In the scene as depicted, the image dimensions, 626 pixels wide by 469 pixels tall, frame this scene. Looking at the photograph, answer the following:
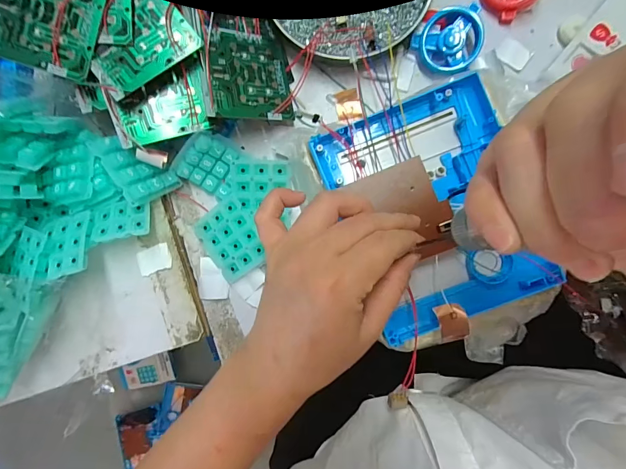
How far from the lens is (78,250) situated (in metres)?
0.256

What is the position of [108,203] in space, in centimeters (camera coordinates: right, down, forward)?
(-16.6, -2.5, 28.5)

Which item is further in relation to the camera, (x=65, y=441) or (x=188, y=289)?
(x=65, y=441)

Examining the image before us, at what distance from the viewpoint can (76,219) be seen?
271 millimetres

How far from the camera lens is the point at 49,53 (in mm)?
234

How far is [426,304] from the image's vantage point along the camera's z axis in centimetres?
27.3

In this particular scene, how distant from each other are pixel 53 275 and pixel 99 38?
0.171 metres

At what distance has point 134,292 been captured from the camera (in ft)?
0.971

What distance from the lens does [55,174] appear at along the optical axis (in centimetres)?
27.3

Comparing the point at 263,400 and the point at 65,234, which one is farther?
the point at 65,234

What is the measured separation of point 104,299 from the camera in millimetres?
297

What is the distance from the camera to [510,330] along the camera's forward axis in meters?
0.280

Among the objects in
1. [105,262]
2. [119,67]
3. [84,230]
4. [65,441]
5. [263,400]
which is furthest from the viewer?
[65,441]

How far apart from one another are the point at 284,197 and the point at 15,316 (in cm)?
21.6

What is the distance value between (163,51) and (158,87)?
1.08 inches

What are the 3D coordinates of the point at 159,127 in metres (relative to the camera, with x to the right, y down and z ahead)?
(-0.117, -0.081, 0.268)

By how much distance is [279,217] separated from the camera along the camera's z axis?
23.6cm

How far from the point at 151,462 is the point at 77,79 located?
0.868 ft

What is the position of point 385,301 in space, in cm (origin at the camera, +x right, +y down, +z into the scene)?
(4.4, 4.1, 21.9)

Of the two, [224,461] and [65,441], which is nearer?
[224,461]

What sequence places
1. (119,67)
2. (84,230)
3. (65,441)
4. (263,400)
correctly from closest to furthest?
(263,400)
(119,67)
(84,230)
(65,441)

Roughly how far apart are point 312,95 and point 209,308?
20.5 centimetres

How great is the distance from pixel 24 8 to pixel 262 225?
215 mm
